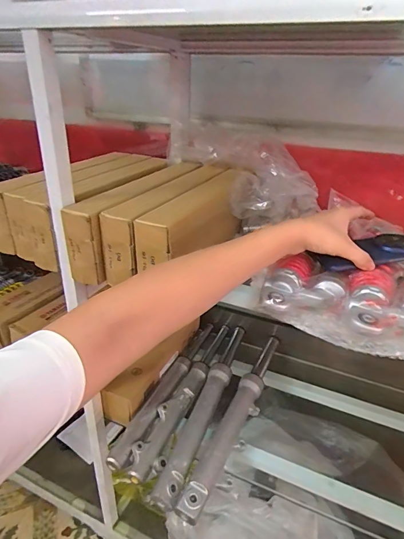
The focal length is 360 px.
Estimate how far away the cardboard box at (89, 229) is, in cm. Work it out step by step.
Opposite edges: (182, 163), (81, 284)
Real span: about 29.2 cm
Apparent span = sqrt((182 - 81)^2 + (284 - 163)^2) = 158 px
Depth = focal length * real span / apparent span = 360 * 29.2 / 158 = 66.5 cm
